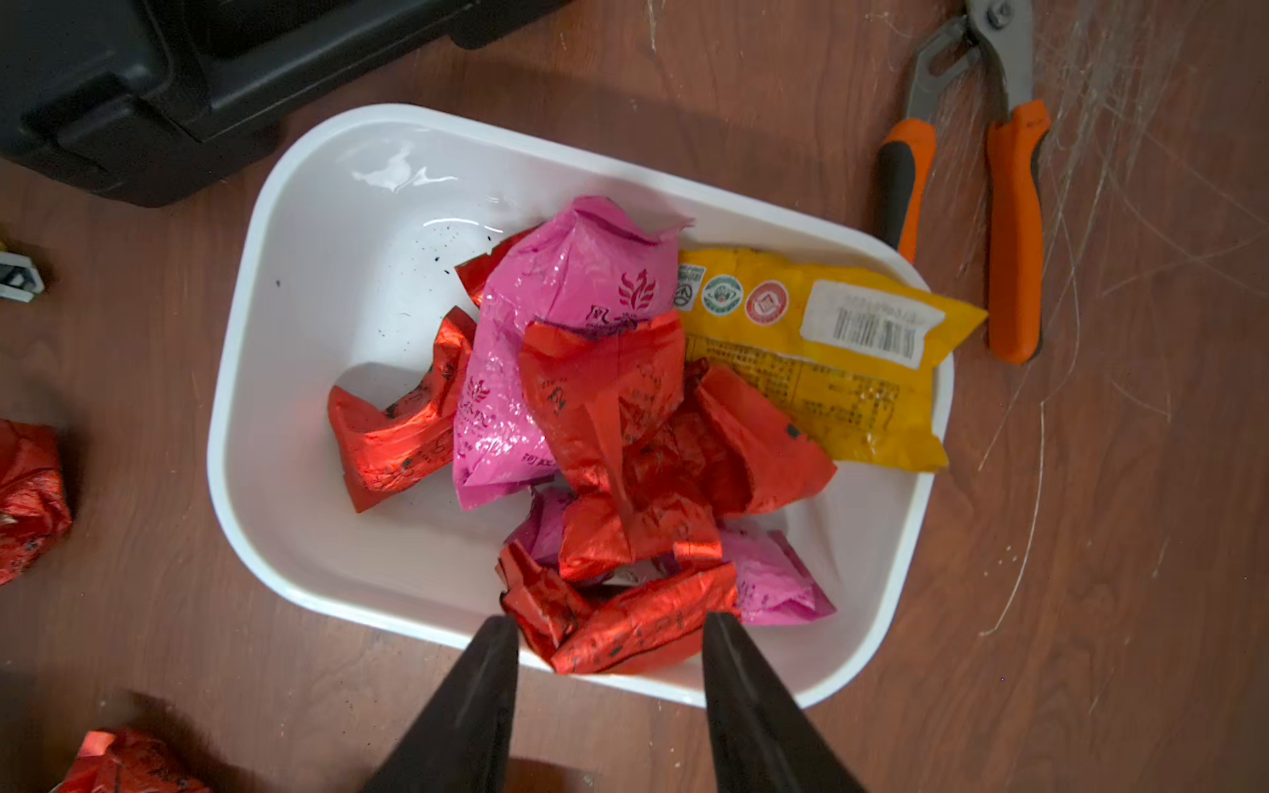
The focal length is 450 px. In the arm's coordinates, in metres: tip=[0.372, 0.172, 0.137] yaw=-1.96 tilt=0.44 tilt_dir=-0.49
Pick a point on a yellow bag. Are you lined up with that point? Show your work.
Yellow bag: pixel (839, 339)
Spot straight below the gripper: (610, 558)
Offset right in the image: about 0.075 m
Offset up in the image: about 0.064 m
Image right, in the arm's axes = (cos(yaw), sin(yaw)) = (cos(-1.96), sin(-1.96)) = (-0.379, -0.925)
Image up, in the arm's axes = (-sin(yaw), cos(yaw)) = (0.925, -0.379)
Move = offset right * image right + offset up * image up = 0.075 * (-0.379, -0.925) + 0.064 * (0.925, -0.379) = (0.031, -0.094) m
Goal = tip + move = (0.372, 0.172) + (0.031, -0.094) = (0.403, 0.078) m
Distance to move = sqrt(0.031^2 + (-0.094)^2) = 0.099 m
Lined up (within 0.02 m)? 0.099 >= 0.02, so no
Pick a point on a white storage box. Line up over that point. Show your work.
White storage box: pixel (398, 191)
Spot straight below the gripper: (610, 558)
Offset right in the image: about -0.088 m
Offset up in the image: about 0.124 m
Image right, in the arm's axes = (cos(yaw), sin(yaw)) = (cos(-1.96), sin(-1.96)) = (-0.379, -0.925)
Image up, in the arm's axes = (-sin(yaw), cos(yaw)) = (0.925, -0.379)
Move = offset right * image right + offset up * image up = -0.088 * (-0.379, -0.925) + 0.124 * (0.925, -0.379) = (0.148, 0.034) m
Goal = tip + move = (0.372, 0.172) + (0.148, 0.034) = (0.520, 0.206) m
Distance to move = sqrt(0.148^2 + 0.034^2) = 0.152 m
Already lined up (within 0.02 m)? 0.152 >= 0.02, so no
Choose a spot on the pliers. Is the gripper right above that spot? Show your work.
Pliers: pixel (993, 28)
Spot straight below the gripper: (610, 558)
Offset right in the image: about 0.179 m
Offset up in the image: about 0.204 m
Image right, in the arm's axes = (cos(yaw), sin(yaw)) = (cos(-1.96), sin(-1.96)) = (-0.379, -0.925)
Image up, in the arm's axes = (-sin(yaw), cos(yaw)) = (0.925, -0.379)
Move = offset right * image right + offset up * image up = 0.179 * (-0.379, -0.925) + 0.204 * (0.925, -0.379) = (0.121, -0.243) m
Goal = tip + move = (0.372, 0.172) + (0.121, -0.243) = (0.493, -0.071) m
Distance to move = sqrt(0.121^2 + (-0.243)^2) = 0.271 m
Lined up (within 0.02 m)? 0.271 >= 0.02, so no
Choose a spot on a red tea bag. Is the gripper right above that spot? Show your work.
Red tea bag: pixel (398, 441)
Spot straight below the gripper: (610, 558)
Offset right in the image: about -0.085 m
Offset up in the image: about 0.028 m
Image right, in the arm's axes = (cos(yaw), sin(yaw)) = (cos(-1.96), sin(-1.96)) = (-0.379, -0.925)
Image up, in the arm's axes = (-sin(yaw), cos(yaw)) = (0.925, -0.379)
Move = offset right * image right + offset up * image up = -0.085 * (-0.379, -0.925) + 0.028 * (0.925, -0.379) = (0.058, 0.068) m
Goal = tip + move = (0.372, 0.172) + (0.058, 0.068) = (0.430, 0.240) m
Distance to move = sqrt(0.058^2 + 0.068^2) = 0.089 m
Lined up (within 0.02 m)? 0.089 >= 0.02, so no
